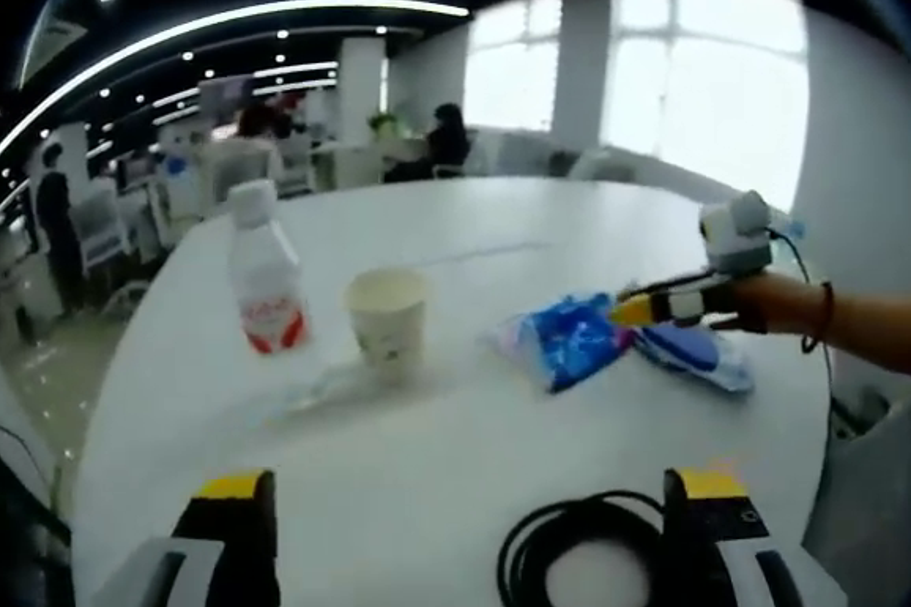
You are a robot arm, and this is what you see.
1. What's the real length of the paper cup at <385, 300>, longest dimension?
approximately 9.6 centimetres
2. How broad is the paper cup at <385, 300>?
approximately 5.5 centimetres
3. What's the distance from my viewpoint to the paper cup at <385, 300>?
approximately 26.3 centimetres
